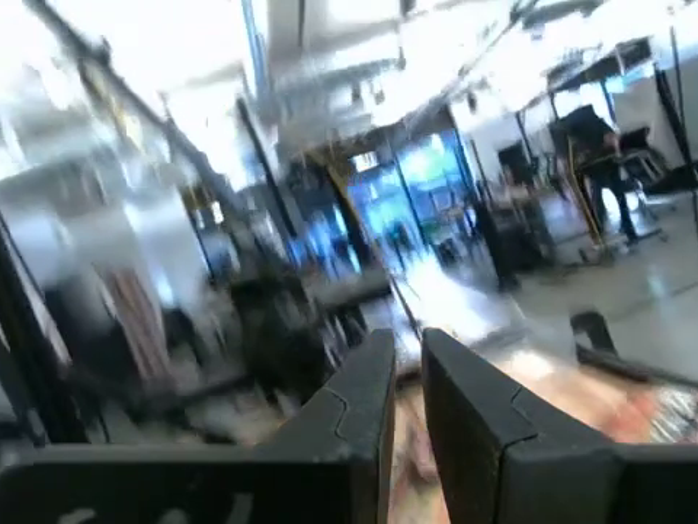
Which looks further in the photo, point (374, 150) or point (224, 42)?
point (374, 150)

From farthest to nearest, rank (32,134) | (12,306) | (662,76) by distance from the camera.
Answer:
1. (662,76)
2. (32,134)
3. (12,306)

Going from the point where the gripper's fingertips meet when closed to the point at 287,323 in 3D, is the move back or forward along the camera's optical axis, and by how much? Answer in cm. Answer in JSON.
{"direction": "forward", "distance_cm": 56.5}

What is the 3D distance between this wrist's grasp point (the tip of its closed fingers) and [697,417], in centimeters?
41.2

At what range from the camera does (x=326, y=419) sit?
0.064 m

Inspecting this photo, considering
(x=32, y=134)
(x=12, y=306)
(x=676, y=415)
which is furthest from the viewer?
(x=32, y=134)

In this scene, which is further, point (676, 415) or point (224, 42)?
point (224, 42)

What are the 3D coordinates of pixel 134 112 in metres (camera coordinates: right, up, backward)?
(-1.786, 1.243, -3.997)

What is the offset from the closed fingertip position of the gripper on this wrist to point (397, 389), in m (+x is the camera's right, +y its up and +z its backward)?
(0.068, -0.194, -0.680)

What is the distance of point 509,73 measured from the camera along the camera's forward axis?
4871mm

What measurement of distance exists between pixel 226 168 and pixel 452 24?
2742 mm

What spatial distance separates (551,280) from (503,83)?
2100mm

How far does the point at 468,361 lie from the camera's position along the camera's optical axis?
0.276ft

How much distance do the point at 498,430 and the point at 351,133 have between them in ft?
16.081

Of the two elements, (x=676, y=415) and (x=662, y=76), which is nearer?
(x=676, y=415)

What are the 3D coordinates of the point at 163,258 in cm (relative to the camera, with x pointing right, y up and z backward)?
(-153.8, 2.9, -397.5)

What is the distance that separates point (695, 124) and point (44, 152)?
232.08 inches

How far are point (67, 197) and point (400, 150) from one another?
121.96 inches

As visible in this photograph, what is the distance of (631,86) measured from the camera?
475.3cm

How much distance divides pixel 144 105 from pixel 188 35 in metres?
0.678

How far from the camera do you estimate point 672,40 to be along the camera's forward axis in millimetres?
4502

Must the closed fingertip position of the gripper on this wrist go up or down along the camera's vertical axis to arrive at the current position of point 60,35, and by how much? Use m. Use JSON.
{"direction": "up", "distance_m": 1.702}

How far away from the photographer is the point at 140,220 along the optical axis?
13.044 feet

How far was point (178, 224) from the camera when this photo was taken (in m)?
4.069

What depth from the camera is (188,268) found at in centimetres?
402.0

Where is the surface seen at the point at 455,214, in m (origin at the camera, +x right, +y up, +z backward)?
(1.130, 0.498, -4.954)

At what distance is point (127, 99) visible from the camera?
396.5cm
